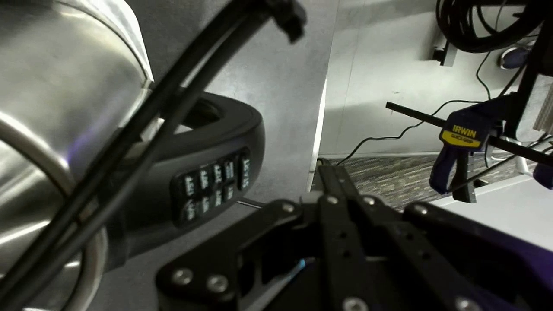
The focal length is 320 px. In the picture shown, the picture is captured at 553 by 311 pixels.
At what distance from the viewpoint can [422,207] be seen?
121 millimetres

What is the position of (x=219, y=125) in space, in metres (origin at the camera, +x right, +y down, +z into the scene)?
(-0.031, -0.017, 0.173)

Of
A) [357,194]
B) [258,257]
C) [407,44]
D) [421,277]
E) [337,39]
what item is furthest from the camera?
[407,44]

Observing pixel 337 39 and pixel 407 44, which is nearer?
pixel 337 39

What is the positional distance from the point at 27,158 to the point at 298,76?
30.8cm

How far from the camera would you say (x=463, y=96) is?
1726 mm

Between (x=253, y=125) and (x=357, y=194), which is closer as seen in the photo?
(x=357, y=194)

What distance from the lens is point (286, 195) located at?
0.437 m

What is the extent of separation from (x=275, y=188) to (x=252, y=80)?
149mm

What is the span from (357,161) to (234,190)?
1550 millimetres

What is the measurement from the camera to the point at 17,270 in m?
0.102

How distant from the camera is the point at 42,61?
130 mm

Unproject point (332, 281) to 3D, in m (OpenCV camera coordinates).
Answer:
(0.013, 0.030, 0.076)

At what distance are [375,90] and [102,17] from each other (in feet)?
4.604

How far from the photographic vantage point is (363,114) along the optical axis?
1546 mm

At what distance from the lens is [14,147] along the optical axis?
0.097 meters

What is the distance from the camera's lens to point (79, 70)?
0.494 ft

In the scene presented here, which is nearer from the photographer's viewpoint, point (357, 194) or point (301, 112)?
point (357, 194)

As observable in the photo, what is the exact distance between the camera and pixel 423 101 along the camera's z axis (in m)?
1.646

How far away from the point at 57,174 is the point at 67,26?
0.157m

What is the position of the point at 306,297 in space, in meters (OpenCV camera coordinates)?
(0.008, 0.037, 0.082)

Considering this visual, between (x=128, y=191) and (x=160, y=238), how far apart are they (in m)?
0.032

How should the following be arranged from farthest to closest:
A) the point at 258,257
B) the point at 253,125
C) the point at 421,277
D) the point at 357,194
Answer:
the point at 253,125 → the point at 357,194 → the point at 258,257 → the point at 421,277
